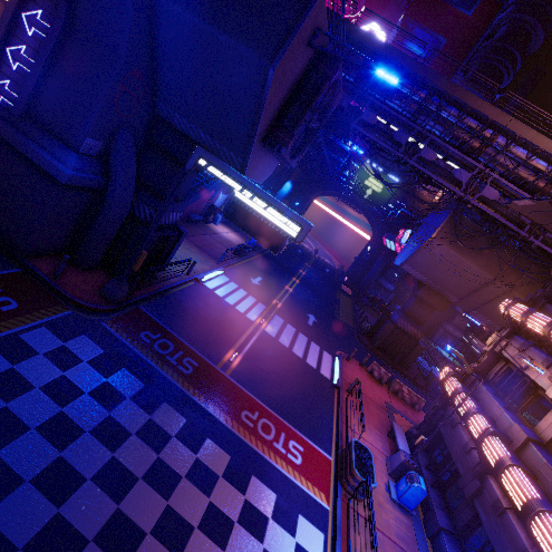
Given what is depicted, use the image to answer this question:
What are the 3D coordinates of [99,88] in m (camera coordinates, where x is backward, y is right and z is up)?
(-12.18, -6.38, 6.80)

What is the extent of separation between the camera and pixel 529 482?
11.5 meters

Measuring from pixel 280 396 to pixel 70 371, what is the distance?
9289 mm

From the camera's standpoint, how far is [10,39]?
12467mm

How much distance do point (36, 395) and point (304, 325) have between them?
67.2 ft

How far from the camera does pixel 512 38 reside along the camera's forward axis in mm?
49885

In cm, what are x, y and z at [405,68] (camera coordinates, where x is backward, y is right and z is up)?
(-2310, 855, 1384)

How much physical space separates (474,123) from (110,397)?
2636 centimetres

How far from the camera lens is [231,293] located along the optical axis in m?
24.1

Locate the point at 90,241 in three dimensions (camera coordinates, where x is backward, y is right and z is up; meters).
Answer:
(-14.77, -7.89, 1.51)

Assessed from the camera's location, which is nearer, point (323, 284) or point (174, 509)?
point (174, 509)

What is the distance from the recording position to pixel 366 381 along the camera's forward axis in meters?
25.0

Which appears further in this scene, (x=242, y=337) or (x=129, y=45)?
(x=242, y=337)

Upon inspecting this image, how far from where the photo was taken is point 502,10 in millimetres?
53307

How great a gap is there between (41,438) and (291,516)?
7523mm

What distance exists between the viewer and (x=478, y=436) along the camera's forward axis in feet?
46.2

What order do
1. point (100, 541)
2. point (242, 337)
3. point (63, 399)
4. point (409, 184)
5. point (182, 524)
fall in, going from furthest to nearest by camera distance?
point (409, 184)
point (242, 337)
point (63, 399)
point (182, 524)
point (100, 541)

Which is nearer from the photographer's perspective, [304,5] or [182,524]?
[182,524]

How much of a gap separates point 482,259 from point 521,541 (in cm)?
2191

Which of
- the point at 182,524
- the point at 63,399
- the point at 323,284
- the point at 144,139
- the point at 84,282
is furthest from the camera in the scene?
the point at 323,284

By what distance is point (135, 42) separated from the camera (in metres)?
11.8

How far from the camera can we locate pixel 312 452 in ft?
48.9

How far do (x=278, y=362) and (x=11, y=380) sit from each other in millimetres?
12685
